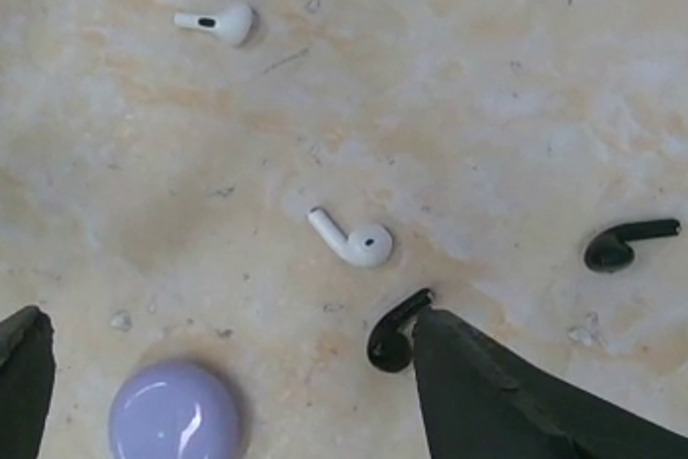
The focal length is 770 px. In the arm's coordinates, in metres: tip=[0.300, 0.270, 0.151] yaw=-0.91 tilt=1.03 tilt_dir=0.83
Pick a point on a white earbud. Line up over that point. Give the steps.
White earbud: pixel (369, 246)
Going straight down, the gripper lands at: (343, 321)
Gap right in the picture ≈ 0.011 m
Gap up in the picture ≈ 0.026 m
Picture right, in the arm's axes = (cos(yaw), sin(yaw)) = (cos(-0.91), sin(-0.91)) = (0.614, -0.790)
Picture up, in the arm's axes = (-sin(yaw), cos(yaw)) = (0.790, 0.614)
Move = gap right * picture right + gap up * picture up = 0.011 * (0.614, -0.790) + 0.026 * (0.790, 0.614) = (0.027, 0.007) m
Goal = tip + move = (0.300, 0.270) + (0.027, 0.007) = (0.327, 0.277) m
Length of the move = sqrt(0.027^2 + 0.007^2) = 0.028 m
Lined up to begin with (within 0.02 m)? 0.028 >= 0.02, so no
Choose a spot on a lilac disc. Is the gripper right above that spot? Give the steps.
Lilac disc: pixel (173, 412)
Going straight down, the gripper lands at: (343, 321)
Gap right in the picture ≈ -0.059 m
Gap up in the picture ≈ -0.034 m
Picture right, in the arm's axes = (cos(yaw), sin(yaw)) = (cos(-0.91), sin(-0.91)) = (0.614, -0.790)
Picture up, in the arm's axes = (-sin(yaw), cos(yaw)) = (0.790, 0.614)
Move = gap right * picture right + gap up * picture up = -0.059 * (0.614, -0.790) + (-0.034) * (0.790, 0.614) = (-0.063, 0.026) m
Goal = tip + move = (0.300, 0.270) + (-0.063, 0.026) = (0.237, 0.296) m
Length of the move = sqrt((-0.063)^2 + 0.026^2) = 0.068 m
Lined up (within 0.02 m)? 0.068 >= 0.02, so no
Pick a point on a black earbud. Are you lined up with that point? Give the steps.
Black earbud: pixel (608, 252)
Going straight down, the gripper lands at: (343, 321)
Gap right in the picture ≈ 0.090 m
Gap up in the picture ≈ 0.023 m
Picture right, in the arm's axes = (cos(yaw), sin(yaw)) = (cos(-0.91), sin(-0.91)) = (0.614, -0.790)
Picture up, in the arm's axes = (-sin(yaw), cos(yaw)) = (0.790, 0.614)
Move = gap right * picture right + gap up * picture up = 0.090 * (0.614, -0.790) + 0.023 * (0.790, 0.614) = (0.073, -0.057) m
Goal = tip + move = (0.300, 0.270) + (0.073, -0.057) = (0.373, 0.213) m
Length of the move = sqrt(0.073^2 + (-0.057)^2) = 0.093 m
Lined up (within 0.02 m)? 0.093 >= 0.02, so no
